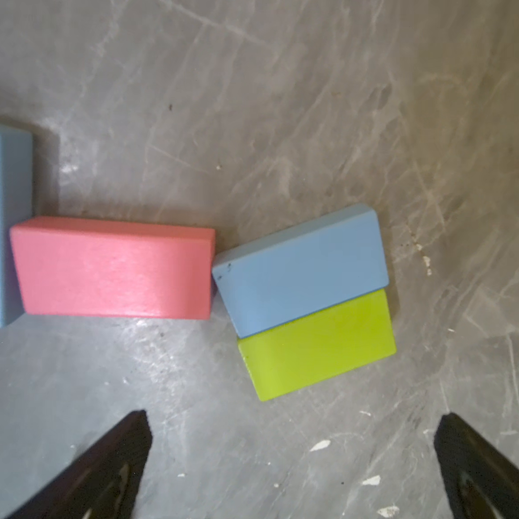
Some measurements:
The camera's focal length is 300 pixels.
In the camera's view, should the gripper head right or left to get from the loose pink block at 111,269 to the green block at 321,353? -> right
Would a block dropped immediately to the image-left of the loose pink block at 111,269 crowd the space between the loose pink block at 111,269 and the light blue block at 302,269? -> no
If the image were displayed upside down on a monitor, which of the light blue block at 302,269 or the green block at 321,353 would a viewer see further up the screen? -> the green block
